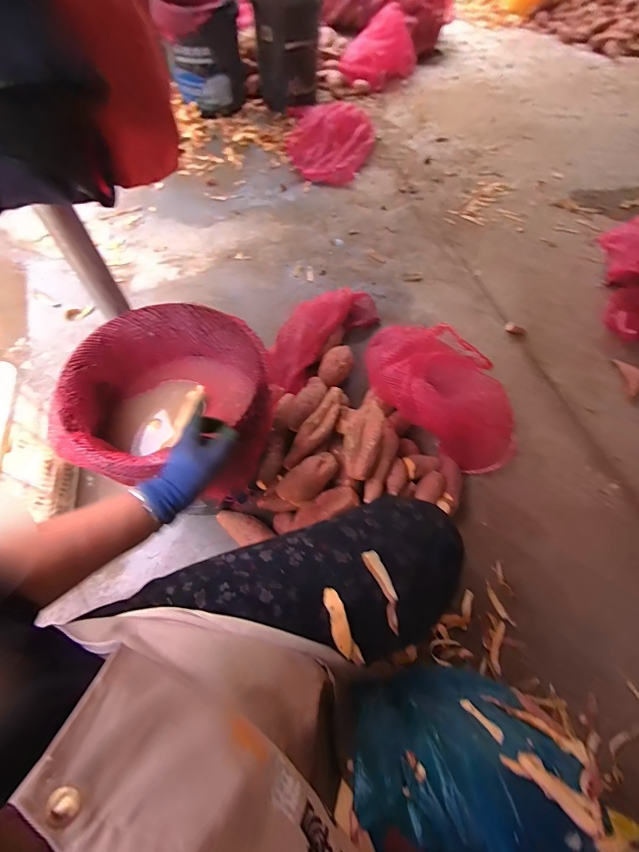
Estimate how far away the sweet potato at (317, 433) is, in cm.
80.4
